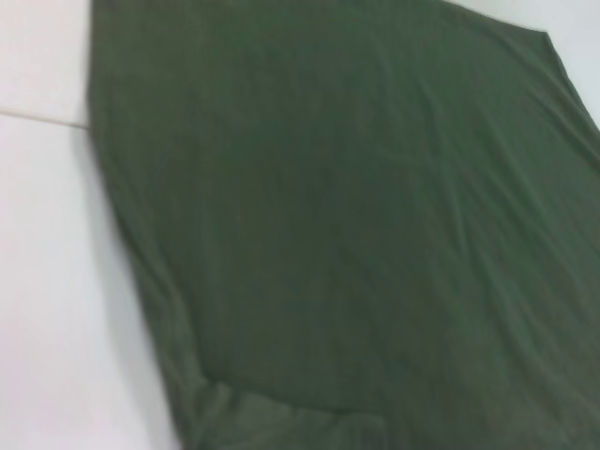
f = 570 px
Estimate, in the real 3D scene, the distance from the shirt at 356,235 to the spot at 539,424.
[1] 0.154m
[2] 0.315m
[1] 0.154m
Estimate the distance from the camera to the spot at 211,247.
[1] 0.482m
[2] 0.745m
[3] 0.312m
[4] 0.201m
[3] 0.312m
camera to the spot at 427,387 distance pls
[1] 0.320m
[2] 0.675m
[1] 0.320m
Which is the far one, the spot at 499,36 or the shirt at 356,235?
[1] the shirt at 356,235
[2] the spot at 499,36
[2] the spot at 499,36
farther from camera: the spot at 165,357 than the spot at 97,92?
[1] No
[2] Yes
[1] No
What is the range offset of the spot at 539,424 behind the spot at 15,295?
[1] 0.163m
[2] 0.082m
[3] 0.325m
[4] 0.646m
[2] 0.082m
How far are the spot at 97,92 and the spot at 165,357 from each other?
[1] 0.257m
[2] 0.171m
[2] 0.171m
